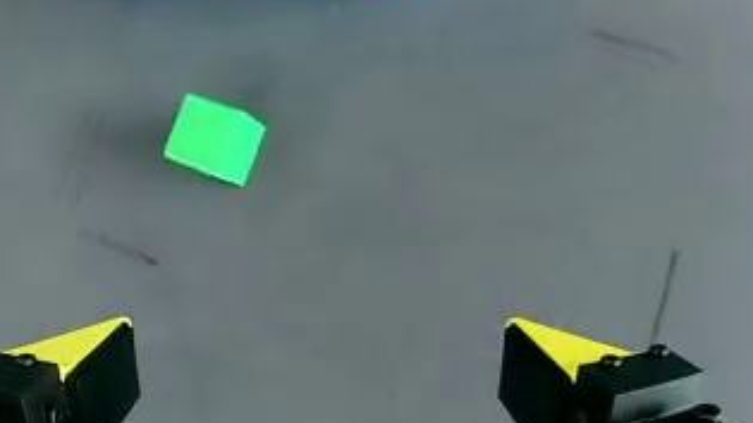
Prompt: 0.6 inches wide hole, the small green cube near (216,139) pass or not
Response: No.

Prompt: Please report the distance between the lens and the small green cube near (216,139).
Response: 214 millimeters.

